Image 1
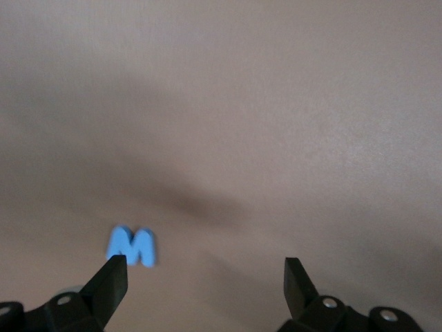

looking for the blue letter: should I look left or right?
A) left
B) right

A)

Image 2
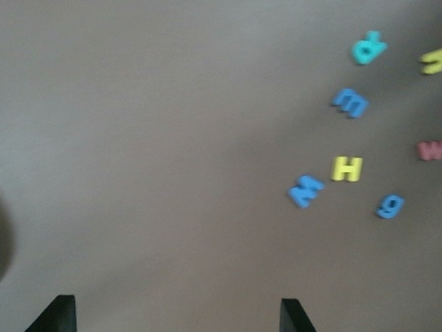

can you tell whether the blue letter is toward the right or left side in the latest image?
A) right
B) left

A)

